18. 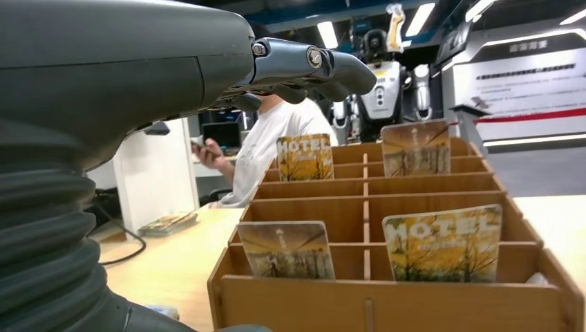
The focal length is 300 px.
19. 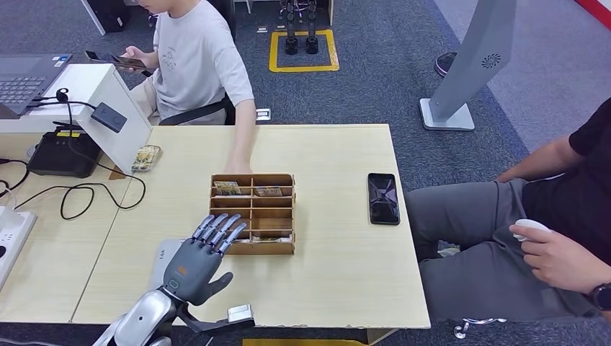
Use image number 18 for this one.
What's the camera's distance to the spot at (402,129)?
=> 19.4 cm.
